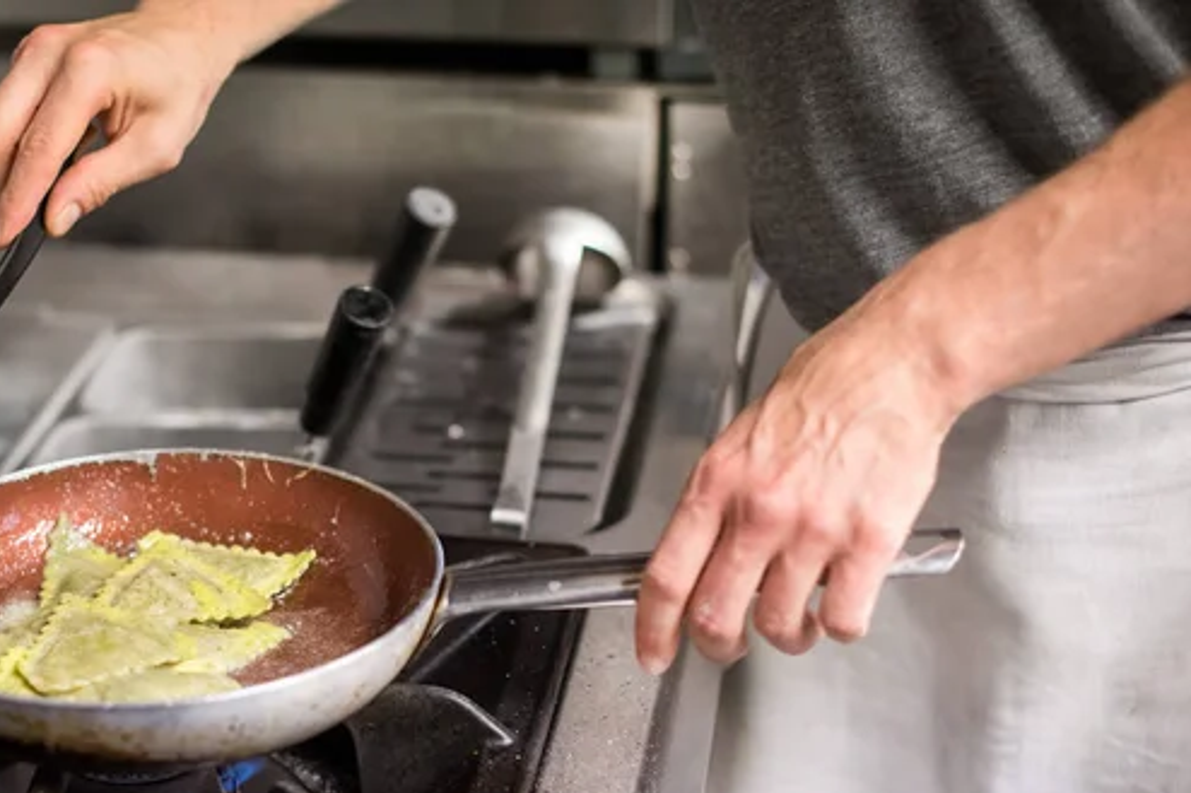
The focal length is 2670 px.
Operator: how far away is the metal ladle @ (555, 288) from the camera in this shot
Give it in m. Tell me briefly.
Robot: Maybe 1.65 metres.
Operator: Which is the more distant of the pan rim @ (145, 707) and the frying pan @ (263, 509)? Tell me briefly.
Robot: The frying pan, by depth.
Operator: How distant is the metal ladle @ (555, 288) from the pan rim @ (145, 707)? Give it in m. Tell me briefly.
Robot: Looks like 0.61 metres.
